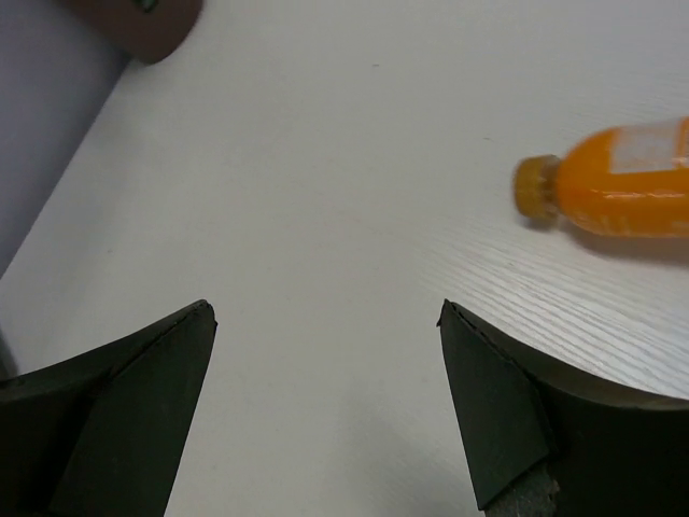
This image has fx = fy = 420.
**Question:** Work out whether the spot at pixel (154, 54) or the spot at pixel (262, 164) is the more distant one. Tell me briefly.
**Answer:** The spot at pixel (154, 54), by depth.

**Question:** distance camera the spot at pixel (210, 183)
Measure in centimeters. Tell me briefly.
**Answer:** The spot at pixel (210, 183) sits about 49.1 centimeters away.

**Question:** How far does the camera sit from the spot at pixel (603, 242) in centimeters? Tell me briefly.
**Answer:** Roughly 26.8 centimeters.

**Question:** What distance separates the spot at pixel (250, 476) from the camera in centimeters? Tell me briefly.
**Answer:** Maybe 34.2 centimeters.

